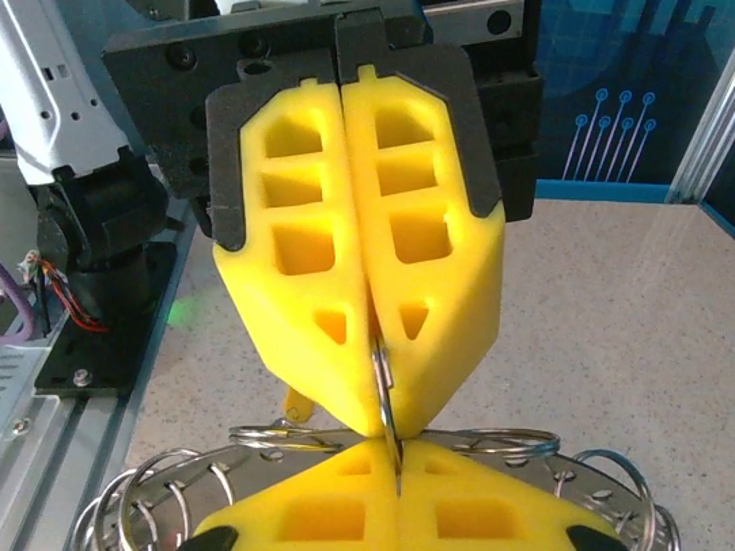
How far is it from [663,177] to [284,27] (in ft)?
2.88

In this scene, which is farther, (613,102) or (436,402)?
(613,102)

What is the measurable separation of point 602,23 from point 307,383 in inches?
29.69

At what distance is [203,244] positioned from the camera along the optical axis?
0.59m

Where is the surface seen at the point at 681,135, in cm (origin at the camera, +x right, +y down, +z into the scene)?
(48.1, -21.6, 78.6)

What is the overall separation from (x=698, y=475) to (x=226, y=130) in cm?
45.1

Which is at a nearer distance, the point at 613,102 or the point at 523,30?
the point at 523,30

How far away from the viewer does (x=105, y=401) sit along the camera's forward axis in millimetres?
417

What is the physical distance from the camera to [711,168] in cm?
78.9

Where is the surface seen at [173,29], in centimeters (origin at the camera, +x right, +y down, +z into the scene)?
(-4.3, -5.5, 11.9)

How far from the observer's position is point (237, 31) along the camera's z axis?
114 mm

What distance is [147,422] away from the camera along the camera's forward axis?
1.328ft

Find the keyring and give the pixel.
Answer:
(607,485)

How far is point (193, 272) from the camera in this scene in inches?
21.63

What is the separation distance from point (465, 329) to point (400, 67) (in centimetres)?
5.4

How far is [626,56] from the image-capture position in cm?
70.7

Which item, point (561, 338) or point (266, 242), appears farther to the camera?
point (561, 338)

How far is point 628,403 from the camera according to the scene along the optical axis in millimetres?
454
